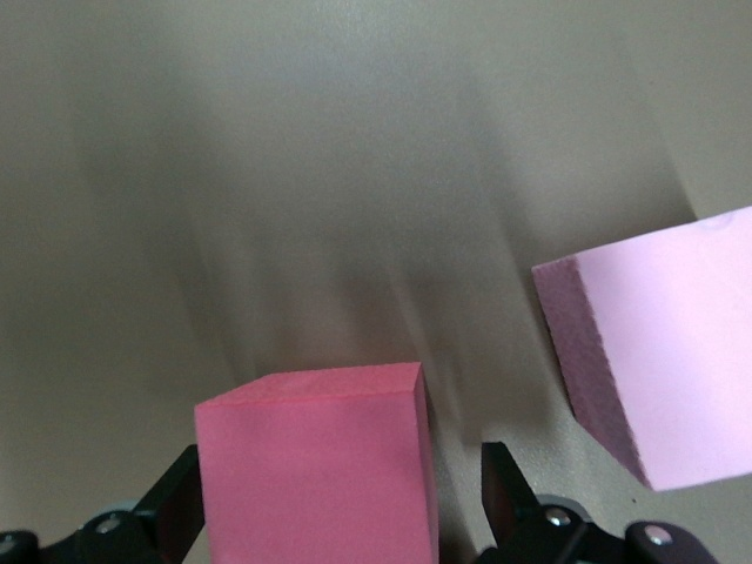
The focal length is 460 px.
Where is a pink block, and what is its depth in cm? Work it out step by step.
Position in the image: (649, 311)
Opposite edges: (640, 236), (705, 481)
Span in pixels = sqrt((705 - 640)^2 + (481 - 236)^2) = 253 px
Real span: about 5.5 cm
Depth = focal length * real span / span in pixels = 460 * 5.5 / 253 = 10.0 cm
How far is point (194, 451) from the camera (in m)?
0.14
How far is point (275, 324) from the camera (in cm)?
17.7
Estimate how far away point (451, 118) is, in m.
0.17
